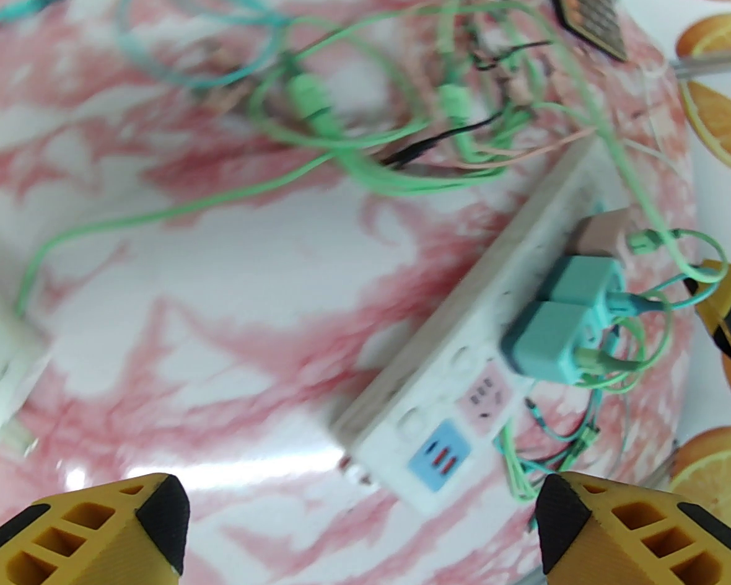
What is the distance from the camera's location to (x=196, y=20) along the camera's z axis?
0.159 meters

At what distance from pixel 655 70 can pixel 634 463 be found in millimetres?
578

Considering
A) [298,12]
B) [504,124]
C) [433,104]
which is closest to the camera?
[298,12]

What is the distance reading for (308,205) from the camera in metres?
0.198

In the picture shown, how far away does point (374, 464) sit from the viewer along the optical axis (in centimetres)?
19.0

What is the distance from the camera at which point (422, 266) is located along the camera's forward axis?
23.3cm

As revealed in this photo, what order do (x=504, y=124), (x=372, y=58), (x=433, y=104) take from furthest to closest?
(x=504, y=124) > (x=433, y=104) > (x=372, y=58)

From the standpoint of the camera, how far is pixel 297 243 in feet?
0.645

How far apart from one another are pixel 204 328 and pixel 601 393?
1.161 feet

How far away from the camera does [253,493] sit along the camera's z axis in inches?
7.53

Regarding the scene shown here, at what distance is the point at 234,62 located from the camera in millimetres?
172

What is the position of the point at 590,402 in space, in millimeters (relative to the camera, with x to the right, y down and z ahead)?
(211, 102, 341)

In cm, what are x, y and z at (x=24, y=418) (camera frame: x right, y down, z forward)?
(-15.6, 5.7, 13.3)

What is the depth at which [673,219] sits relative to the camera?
44.7cm

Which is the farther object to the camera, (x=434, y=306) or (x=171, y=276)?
(x=434, y=306)

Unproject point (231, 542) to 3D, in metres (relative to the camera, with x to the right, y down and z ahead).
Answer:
(-0.072, 0.134, 0.186)

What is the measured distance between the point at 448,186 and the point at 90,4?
0.740 ft

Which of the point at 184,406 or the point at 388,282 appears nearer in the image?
the point at 184,406

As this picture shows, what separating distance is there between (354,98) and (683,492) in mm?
877

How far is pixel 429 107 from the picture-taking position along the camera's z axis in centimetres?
22.9

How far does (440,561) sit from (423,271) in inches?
8.61

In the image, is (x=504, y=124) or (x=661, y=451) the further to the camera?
(x=661, y=451)

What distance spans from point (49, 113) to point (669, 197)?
2.085 feet
